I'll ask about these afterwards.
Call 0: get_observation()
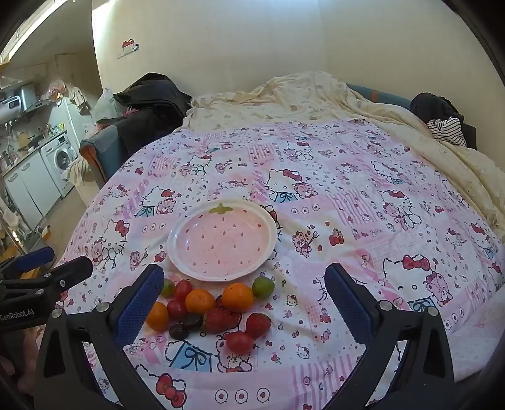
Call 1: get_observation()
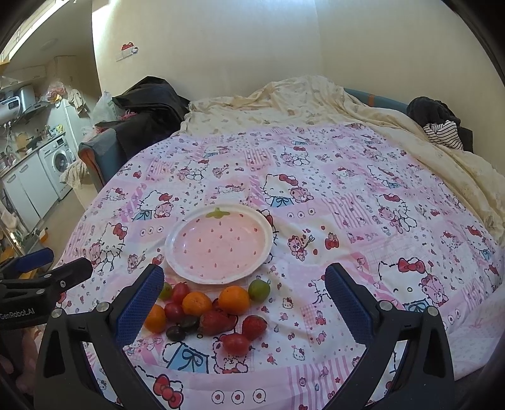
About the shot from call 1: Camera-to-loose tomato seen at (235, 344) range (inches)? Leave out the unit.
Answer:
7.3
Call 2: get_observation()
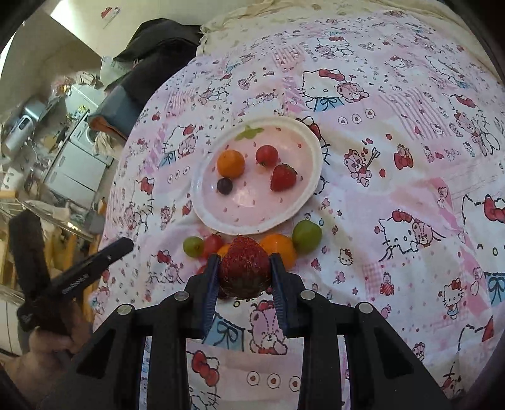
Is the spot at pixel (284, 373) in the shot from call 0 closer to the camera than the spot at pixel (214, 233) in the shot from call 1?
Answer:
Yep.
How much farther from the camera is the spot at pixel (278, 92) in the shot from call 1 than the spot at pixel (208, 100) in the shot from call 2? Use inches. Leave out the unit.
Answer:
32.4
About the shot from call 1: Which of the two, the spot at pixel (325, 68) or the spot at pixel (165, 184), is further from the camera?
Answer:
spot at pixel (325, 68)
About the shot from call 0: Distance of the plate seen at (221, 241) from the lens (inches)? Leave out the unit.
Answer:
14.2
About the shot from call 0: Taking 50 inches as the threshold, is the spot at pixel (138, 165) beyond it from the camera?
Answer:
Nope.
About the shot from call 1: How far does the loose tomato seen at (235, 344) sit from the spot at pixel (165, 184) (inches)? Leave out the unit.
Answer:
18.4
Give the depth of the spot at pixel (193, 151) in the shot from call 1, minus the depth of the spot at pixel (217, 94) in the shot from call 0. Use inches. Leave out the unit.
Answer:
-25.9
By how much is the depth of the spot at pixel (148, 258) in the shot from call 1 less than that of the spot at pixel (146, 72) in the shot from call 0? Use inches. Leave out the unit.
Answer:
33.5
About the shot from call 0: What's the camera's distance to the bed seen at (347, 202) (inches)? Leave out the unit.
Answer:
14.2
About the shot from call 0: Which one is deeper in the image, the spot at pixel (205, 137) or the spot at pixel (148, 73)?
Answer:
spot at pixel (148, 73)
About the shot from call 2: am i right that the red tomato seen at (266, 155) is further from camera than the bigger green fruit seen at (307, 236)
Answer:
Yep.
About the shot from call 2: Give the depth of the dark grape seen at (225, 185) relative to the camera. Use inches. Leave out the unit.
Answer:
11.3
